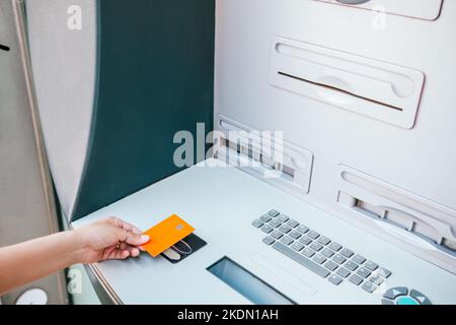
Question: Find the distance between the cash dispenser slot at pixel column 349, row 80 and the camera. Tell me briefly.
Answer: 45.2in.

Question: The gray keypad button at pixel column 301, row 259 or the cash dispenser slot at pixel column 349, row 80 bigger? Tell me briefly.
Answer: The cash dispenser slot, in real size.

